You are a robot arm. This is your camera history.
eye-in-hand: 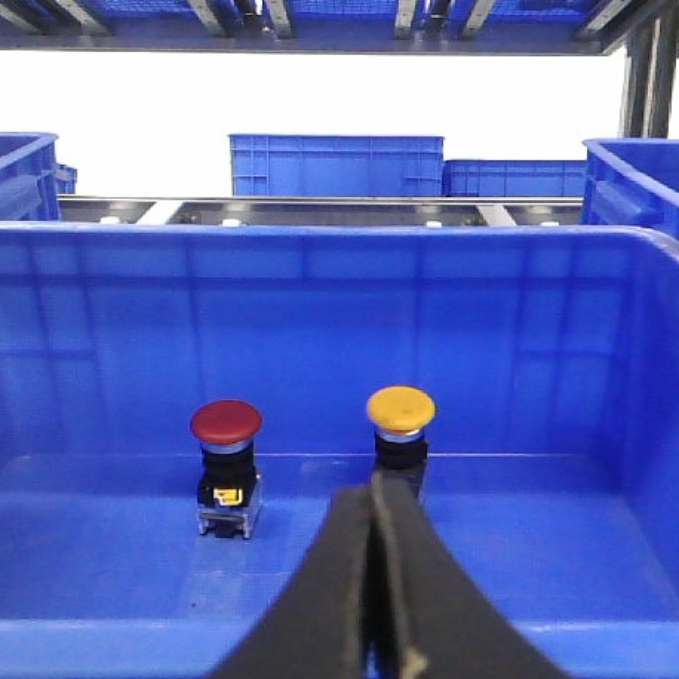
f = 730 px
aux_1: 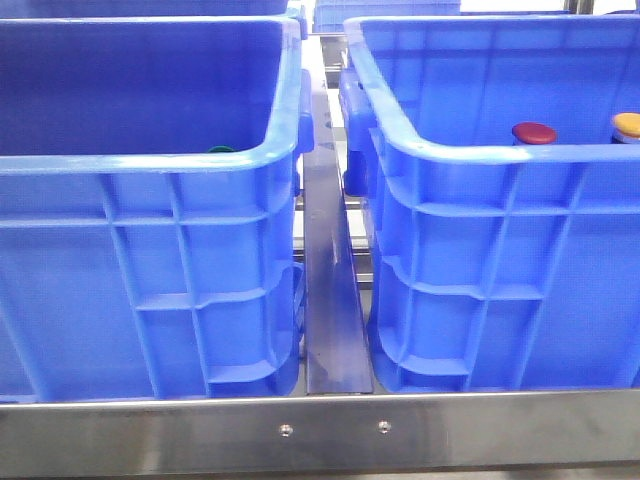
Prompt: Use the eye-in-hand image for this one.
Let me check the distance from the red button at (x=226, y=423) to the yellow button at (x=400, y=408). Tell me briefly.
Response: 3.8 inches or so.

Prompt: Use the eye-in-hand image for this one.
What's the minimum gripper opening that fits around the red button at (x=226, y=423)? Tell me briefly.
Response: Around 1.5 inches across.

